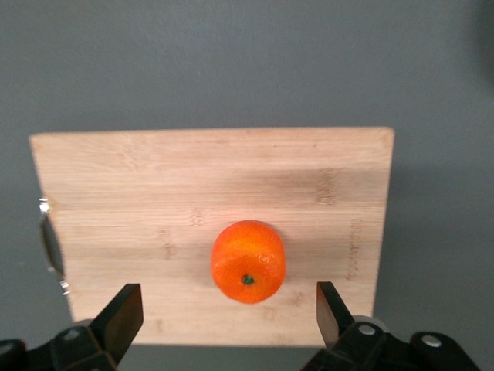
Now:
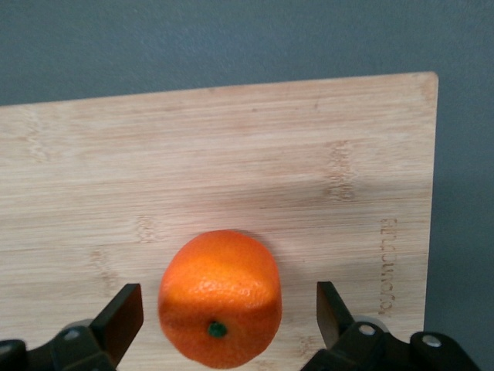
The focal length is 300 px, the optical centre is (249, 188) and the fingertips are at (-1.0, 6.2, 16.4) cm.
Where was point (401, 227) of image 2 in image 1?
[364, 224]
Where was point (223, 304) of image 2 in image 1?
[253, 265]
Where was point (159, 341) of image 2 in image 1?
[200, 290]
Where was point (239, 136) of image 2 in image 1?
[264, 161]
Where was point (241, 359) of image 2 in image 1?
[260, 297]
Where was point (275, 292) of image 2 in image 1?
[283, 261]
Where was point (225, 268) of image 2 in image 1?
[254, 245]
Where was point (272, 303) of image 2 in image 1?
[281, 267]
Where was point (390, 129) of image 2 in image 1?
[361, 163]
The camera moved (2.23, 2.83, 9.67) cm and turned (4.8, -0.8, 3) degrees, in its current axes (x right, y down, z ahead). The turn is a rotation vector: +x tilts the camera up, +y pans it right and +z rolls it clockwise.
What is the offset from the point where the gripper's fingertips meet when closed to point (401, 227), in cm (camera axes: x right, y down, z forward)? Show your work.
In image 1: (364, 224)
Lens distortion: small
Corrected for the turn = (364, 224) rotated by (-4.8, 0.8, -3) degrees = (373, 244)
Disparity in x = 373 - 401 = -28 px
Pixels from centre = 373 - 249 = 124 px
Depth = (focal length * move right - pixels from centre * move ahead) / disparity = (300 * 2.23 - 124 * 9.67) / (-28) = (669 - 1199.08) / (-28) = -530.08 / (-28) = 18.9 cm
Right of the camera = (x - centre x) * depth / focal length = (401 - 249) * 18.9 / 300 = 9.6 cm
Down from the camera = (y - centre y) * depth / focal length = (227 - 188) * 18.9 / 300 = 2.5 cm
From the fingertips = (right, down, depth) - fingertips = (9.6, 2.5, 18.9) - (-1.0, 6.2, 16.4) = (10.6, -3.7, 2.5) cm
Between the fingers? no
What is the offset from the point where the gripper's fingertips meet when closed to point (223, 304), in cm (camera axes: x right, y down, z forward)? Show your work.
In image 1: (253, 265)
Lens distortion: small
Corrected for the turn = (253, 265) rotated by (-4.8, 0.8, -3) degrees = (262, 292)
Disparity in x = 262 - 223 = 39 px
Pixels from centre = 262 - 249 = 13 px
Depth = (focal length * move right - pixels from centre * move ahead) / disparity = (300 * 2.23 - 13 * 9.67) / 39 = (669 - 125.71) / 39 = 543.29 / 39 = 13.9 cm
Right of the camera = (x - centre x) * depth / focal length = (223 - 249) * 13.9 / 300 = -1.2 cm
Down from the camera = (y - centre y) * depth / focal length = (304 - 188) * 13.9 / 300 = 5.4 cm
From the fingertips = (right, down, depth) - fingertips = (-1.2, 5.4, 13.9) - (-1.0, 6.2, 16.4) = (-0.2, -0.8, -2.5) cm
Between the fingers? maybe
